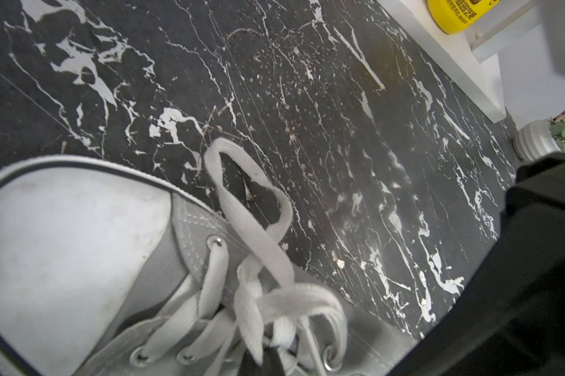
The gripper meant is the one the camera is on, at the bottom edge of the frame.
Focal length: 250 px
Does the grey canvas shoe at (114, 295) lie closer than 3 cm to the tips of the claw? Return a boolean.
false
